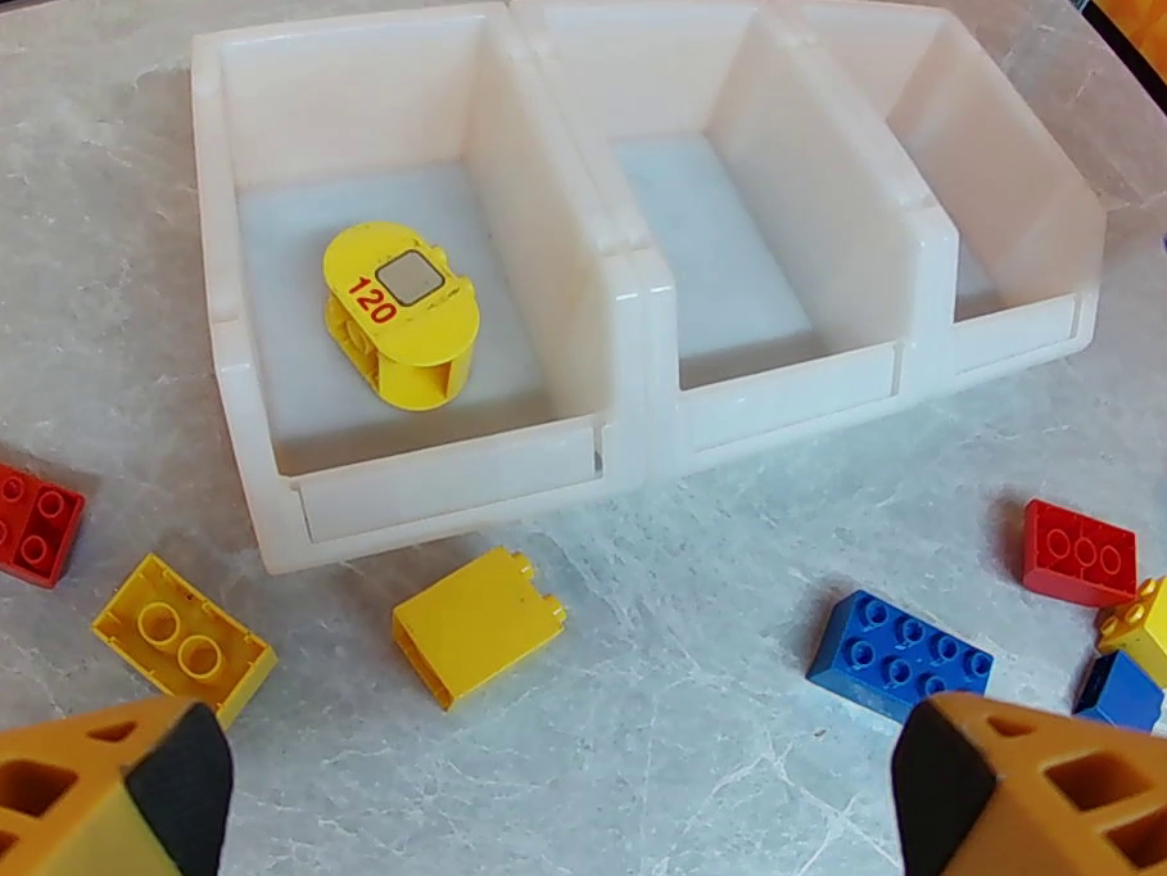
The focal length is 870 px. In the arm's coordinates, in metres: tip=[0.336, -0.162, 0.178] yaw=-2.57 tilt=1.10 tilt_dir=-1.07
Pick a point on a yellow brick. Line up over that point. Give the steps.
Yellow brick: pixel (482, 624)
Going straight down, the gripper lands at: (413, 793)
Offset right in the picture ≈ 0.017 m
Offset up in the picture ≈ 0.049 m
Picture right, in the arm's axes = (cos(yaw), sin(yaw)) = (cos(-2.57), sin(-2.57)) = (-0.841, -0.541)
Picture up, in the arm's axes = (-sin(yaw), cos(yaw)) = (0.541, -0.841)
Move = offset right × picture right + offset up × picture up = 0.017 × (-0.841, -0.541) + 0.049 × (0.541, -0.841) = (0.012, -0.050) m
Target = tip + move = (0.336, -0.162) + (0.012, -0.050) = (0.348, -0.212) m
Length of the move = √(0.012² + (-0.050)²) = 0.051 m
Already lined up (within 0.02 m)? 0.051 ≥ 0.02, so no
